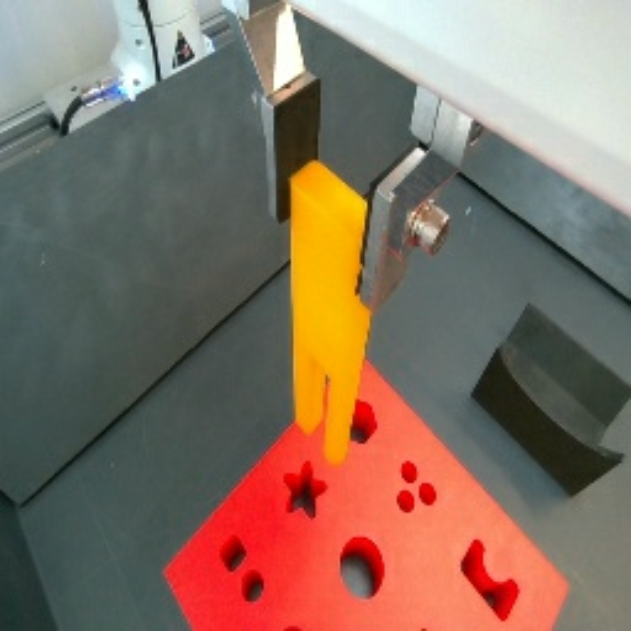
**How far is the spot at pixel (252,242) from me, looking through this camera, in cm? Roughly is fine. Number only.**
48

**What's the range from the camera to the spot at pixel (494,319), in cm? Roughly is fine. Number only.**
48

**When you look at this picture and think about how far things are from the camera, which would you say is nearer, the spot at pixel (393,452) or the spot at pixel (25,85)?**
spot at pixel (393,452)

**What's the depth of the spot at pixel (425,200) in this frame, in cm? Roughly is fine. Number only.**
11

